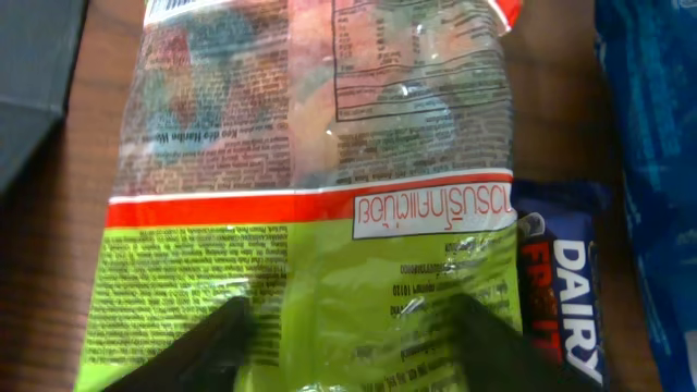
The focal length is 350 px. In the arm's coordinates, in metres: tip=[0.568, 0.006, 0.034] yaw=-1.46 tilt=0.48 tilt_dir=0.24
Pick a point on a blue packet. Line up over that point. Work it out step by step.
Blue packet: at (653, 163)
Where the gripper would land: (344, 324)
Gap right in the image ~ 0.092 m
Gap up in the image ~ 0.045 m
Image right, in the arm's axes = (cos(yaw), sin(yaw)) = (cos(-1.46), sin(-1.46)) = (0.111, -0.994)
Image up, in the arm's axes = (-sin(yaw), cos(yaw)) = (0.994, 0.111)
Move = gap right * image right + gap up * image up = 0.092 * (0.111, -0.994) + 0.045 * (0.994, 0.111) = (0.055, -0.086) m
Goal = tip + move = (0.568, 0.006) + (0.055, -0.086) = (0.623, -0.080) m
Length of the move = sqrt(0.055**2 + (-0.086)**2) = 0.102 m
Lined up before the move (within 0.02 m)? 0.102 >= 0.02, so no
